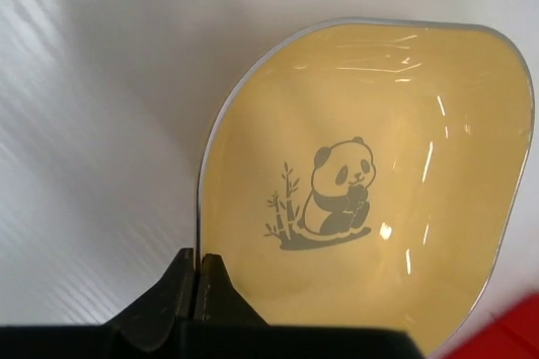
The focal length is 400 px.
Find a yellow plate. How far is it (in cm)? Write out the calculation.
Position in the image: (364, 160)
Edges: (208, 142), (512, 201)
Span in the image = √((512 - 208)² + (201 - 142)²) = 310 px
True span ≈ 12.6 cm
Depth = focal length × true span / span in the image = 400 × 12.6 / 310 = 16.3 cm
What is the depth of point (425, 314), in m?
0.179
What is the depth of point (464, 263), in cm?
17.4
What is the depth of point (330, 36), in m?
0.147
